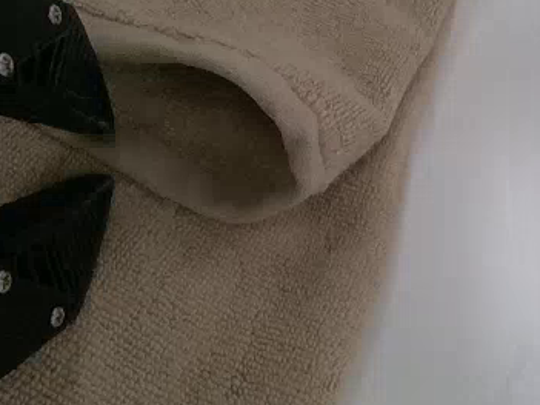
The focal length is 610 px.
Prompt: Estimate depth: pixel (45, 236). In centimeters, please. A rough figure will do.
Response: 16cm.

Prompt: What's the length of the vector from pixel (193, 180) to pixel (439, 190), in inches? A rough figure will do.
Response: 4in.

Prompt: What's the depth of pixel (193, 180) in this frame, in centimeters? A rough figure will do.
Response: 23cm.

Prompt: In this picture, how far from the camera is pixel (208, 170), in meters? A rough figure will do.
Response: 0.23m.

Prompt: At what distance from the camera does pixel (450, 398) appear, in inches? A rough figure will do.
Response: 8in.

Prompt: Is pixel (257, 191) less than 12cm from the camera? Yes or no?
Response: No.

